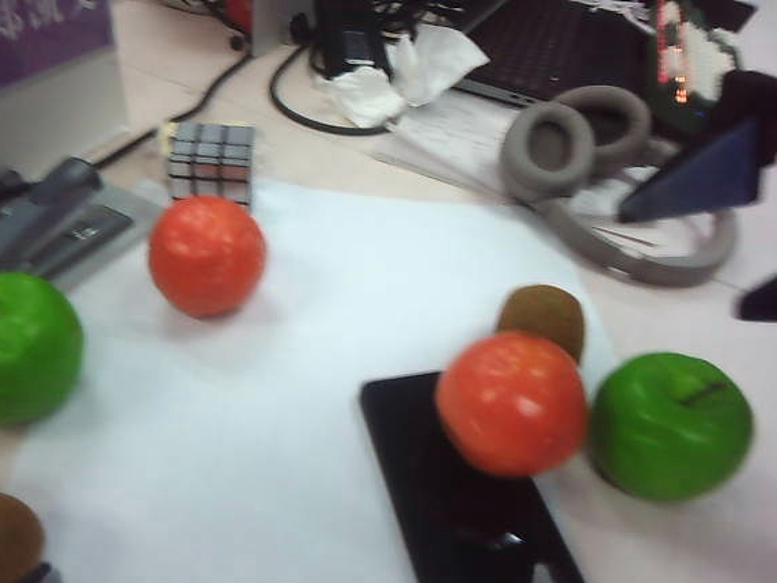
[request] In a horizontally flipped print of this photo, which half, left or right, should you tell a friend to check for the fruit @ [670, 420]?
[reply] Left.
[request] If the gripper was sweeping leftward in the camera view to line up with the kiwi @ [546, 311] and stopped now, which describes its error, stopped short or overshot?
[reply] Overshot.
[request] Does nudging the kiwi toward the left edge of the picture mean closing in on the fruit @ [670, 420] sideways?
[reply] No.
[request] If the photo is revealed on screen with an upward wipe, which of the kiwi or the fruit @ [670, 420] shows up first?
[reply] The fruit.
